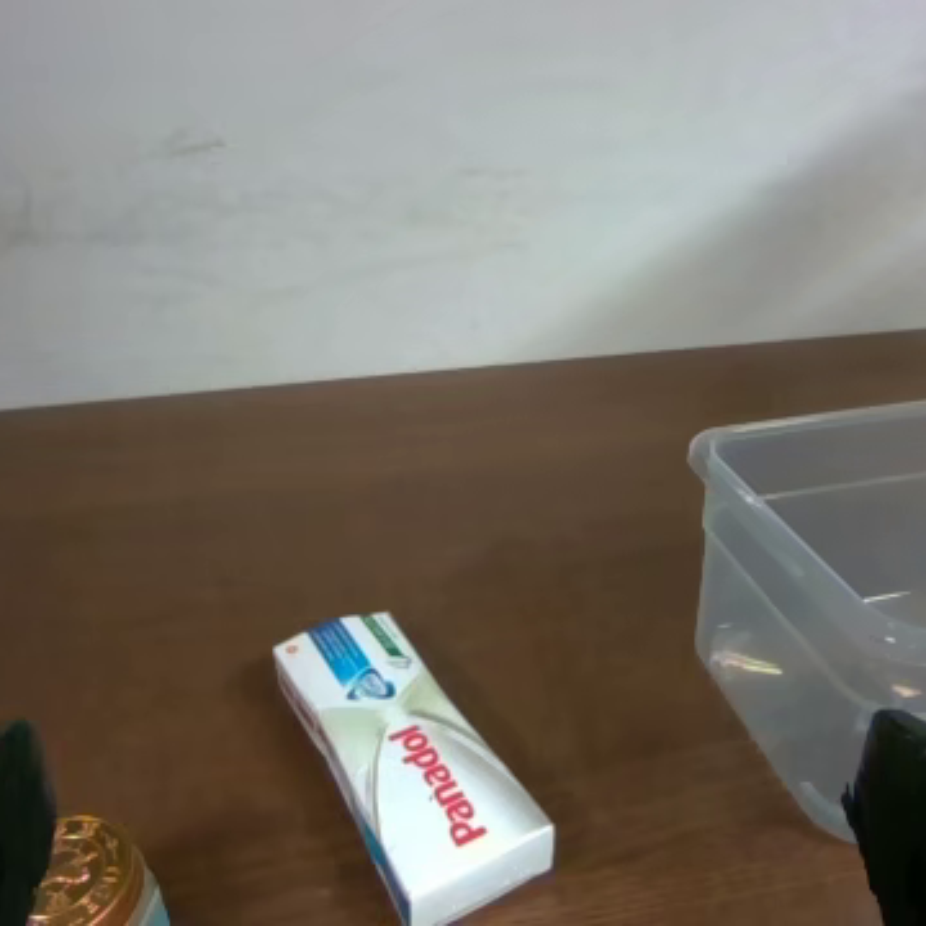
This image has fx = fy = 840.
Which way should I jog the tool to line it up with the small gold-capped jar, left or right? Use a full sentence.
In the photo, the small gold-capped jar is found to the left of the gripper.
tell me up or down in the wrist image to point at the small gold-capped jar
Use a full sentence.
To line up on the small gold-capped jar, the camera view shows the gripper should go down.
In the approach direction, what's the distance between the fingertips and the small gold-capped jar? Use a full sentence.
The fingertips would come level with the small gold-capped jar after a forward move of 70 mm.
